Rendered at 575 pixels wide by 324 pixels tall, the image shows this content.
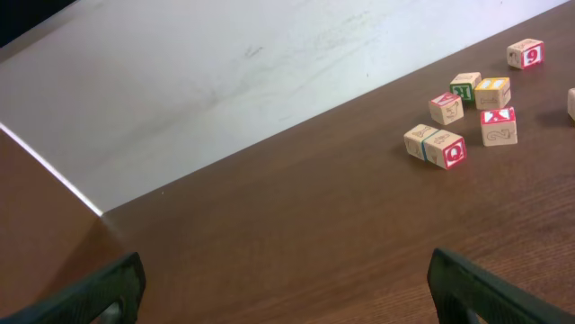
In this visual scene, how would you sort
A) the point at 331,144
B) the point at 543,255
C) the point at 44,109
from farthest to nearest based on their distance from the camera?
1. the point at 44,109
2. the point at 331,144
3. the point at 543,255

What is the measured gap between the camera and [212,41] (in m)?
0.54

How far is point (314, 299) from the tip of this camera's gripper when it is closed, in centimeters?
20.5

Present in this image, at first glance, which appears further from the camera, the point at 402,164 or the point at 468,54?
the point at 468,54

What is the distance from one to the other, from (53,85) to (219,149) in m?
0.34

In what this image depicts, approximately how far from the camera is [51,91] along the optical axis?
0.57 m

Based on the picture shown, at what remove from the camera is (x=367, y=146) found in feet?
1.45

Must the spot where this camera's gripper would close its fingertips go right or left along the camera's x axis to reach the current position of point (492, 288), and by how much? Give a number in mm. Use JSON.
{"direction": "right", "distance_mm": 50}

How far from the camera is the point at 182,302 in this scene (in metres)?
0.35

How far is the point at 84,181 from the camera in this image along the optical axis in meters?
0.67

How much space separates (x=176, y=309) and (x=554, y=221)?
1.271 feet

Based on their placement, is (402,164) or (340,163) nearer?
(402,164)

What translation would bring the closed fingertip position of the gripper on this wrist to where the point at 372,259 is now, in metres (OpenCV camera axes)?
(0.082, 0.060, 0.187)

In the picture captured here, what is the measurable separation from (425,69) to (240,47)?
1.185 ft

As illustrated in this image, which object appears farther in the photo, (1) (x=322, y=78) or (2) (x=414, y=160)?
(1) (x=322, y=78)

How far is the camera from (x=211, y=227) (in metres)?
0.45

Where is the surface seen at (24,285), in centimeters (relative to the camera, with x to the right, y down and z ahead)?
(-45.5, 21.3, 49.9)

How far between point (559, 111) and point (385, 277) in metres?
0.28

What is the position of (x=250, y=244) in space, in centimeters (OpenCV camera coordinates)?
(-5.0, 10.7, 38.0)

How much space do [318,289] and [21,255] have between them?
1.835 feet

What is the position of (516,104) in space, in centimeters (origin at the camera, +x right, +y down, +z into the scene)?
(29.1, -7.4, 36.9)

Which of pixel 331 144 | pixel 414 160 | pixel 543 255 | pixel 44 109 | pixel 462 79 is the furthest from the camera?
pixel 44 109

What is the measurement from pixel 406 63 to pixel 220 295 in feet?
1.74

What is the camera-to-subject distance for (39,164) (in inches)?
24.82

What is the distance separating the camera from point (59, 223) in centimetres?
60.4

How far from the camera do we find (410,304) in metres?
0.23

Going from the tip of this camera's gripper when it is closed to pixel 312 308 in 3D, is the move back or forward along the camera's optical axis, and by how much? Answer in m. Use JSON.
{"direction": "forward", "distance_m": 0.173}
